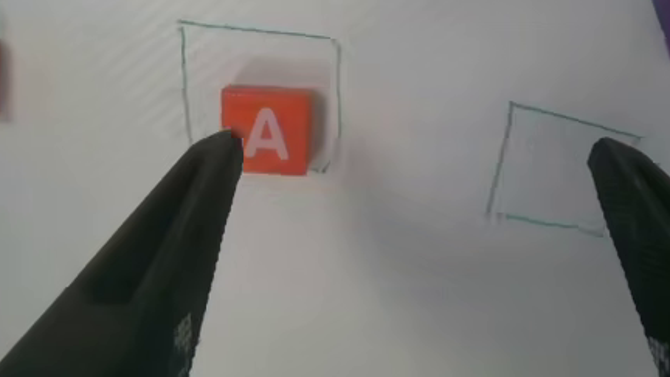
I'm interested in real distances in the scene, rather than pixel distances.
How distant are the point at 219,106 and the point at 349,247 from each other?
75mm

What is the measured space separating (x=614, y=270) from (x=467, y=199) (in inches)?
2.81

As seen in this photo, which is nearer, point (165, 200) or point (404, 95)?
point (165, 200)

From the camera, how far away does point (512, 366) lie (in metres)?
0.221

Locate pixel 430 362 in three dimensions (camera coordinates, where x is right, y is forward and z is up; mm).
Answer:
(43, 223, -77)

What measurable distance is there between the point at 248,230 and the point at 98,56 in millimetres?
85

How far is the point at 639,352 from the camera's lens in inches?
8.44

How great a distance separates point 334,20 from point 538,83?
0.078m

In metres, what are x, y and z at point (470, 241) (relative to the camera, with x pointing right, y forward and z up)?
(0.055, 0.202, -0.021)

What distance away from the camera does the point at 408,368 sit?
0.225 metres

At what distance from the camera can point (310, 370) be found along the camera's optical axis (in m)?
0.229

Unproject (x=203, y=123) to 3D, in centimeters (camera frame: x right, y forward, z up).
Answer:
(-4.9, 19.4, 2.5)

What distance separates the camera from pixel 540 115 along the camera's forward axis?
0.182 m

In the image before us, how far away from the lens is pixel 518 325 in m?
0.214

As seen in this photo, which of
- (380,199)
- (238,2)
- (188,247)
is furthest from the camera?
(380,199)

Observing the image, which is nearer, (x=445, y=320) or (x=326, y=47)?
(x=326, y=47)

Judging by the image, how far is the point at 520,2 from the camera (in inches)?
6.68

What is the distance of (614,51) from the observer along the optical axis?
0.172 m

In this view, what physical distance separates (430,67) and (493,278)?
0.092 m

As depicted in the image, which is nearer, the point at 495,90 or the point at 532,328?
the point at 495,90

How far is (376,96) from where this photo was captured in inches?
7.29

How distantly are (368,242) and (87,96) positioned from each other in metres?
0.121

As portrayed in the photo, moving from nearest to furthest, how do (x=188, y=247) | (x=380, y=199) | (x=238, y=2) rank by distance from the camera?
(x=188, y=247), (x=238, y=2), (x=380, y=199)
